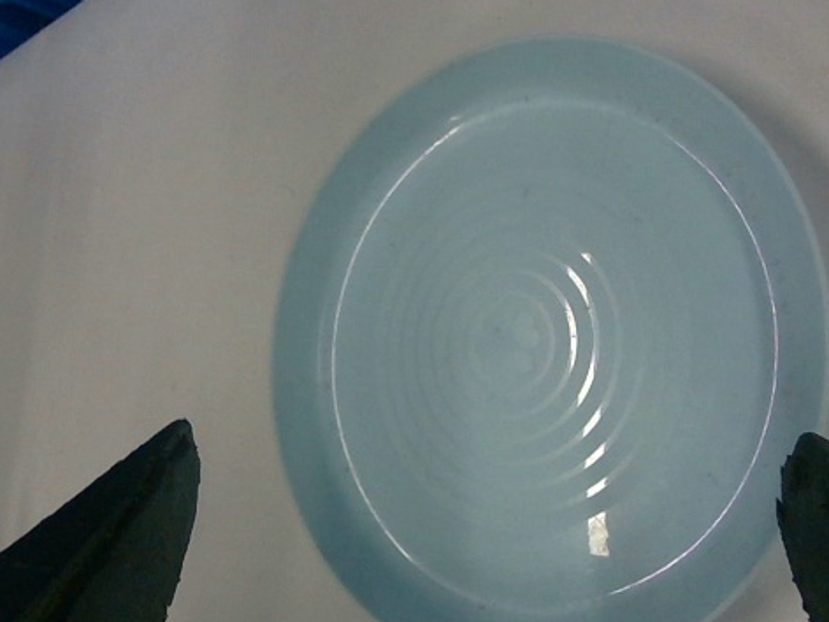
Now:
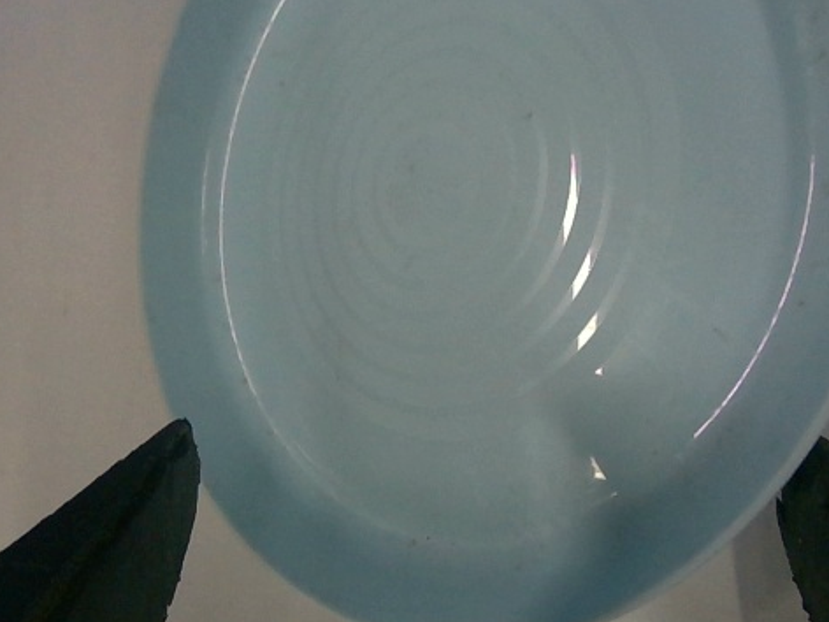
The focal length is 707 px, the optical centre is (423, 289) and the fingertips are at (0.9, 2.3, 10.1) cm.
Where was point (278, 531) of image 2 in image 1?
[377, 591]
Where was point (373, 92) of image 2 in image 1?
[467, 267]
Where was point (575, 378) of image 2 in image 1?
[610, 498]
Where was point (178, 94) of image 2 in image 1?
[311, 244]
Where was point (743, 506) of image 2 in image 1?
[726, 599]
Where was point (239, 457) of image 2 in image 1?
[344, 529]
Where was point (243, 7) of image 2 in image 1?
[366, 184]
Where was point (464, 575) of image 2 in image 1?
out of view
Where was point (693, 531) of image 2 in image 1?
[691, 613]
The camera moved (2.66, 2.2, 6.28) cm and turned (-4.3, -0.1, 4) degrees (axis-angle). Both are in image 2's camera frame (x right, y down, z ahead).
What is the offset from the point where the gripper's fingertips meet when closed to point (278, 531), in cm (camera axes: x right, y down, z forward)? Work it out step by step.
In image 1: (377, 591)
Lens distortion: small
Corrected for the turn = (377, 591) rotated by (4.3, 0.1, -4) degrees = (398, 532)
Shift in x = 398 − 278 = 120 px
Pixels from centre = 398 − 423 = -25 px
Depth = (focal length × move right − pixels from centre × move ahead) / shift = (707 × 2.66 − (-25) × 6.28) / 120 = (1880.62 − (-157)) / 120 = 2037.62 / 120 = 17.0 cm
Right of the camera = (x − centre x) × depth / focal length = (278 − 423) × 17.0 / 707 = -3.5 cm
Down from the camera = (y − centre y) × depth / focal length = (531 − 289) × 17.0 / 707 = 5.8 cm
From the fingertips = (right, down, depth) − fingertips = (-3.5, 5.8, 17.0) − (0.9, 2.3, 10.1) = (-4.4, 3.5, 6.9) cm
Would the fingertips close on that exact spot? no
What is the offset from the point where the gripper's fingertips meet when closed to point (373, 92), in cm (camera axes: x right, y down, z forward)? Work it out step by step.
In image 1: (467, 267)
Lens distortion: small
Corrected for the turn = (467, 267) rotated by (4.3, 0.1, -4) degrees = (465, 211)
Shift in y = 211 − 92 = 119 px
Pixels from centre = 211 − 289 = -78 px
Depth = (focal length × move down − pixels from centre × move ahead) / shift = (707 × 2.2 − (-78) × 6.28) / 119 = (1555.4 − (-489.84)) / 119 = 2045.24 / 119 = 17.2 cm
Right of the camera = (x − centre x) × depth / focal length = (373 − 423) × 17.2 / 707 = -1.2 cm
Down from the camera = (y − centre y) × depth / focal length = (92 − 289) × 17.2 / 707 = -4.8 cm
From the fingertips = (right, down, depth) − fingertips = (-1.2, -4.8, 17.2) − (0.9, 2.3, 10.1) = (-2.1, -7.1, 7.1) cm
Would the fingertips close on that exact spot? no
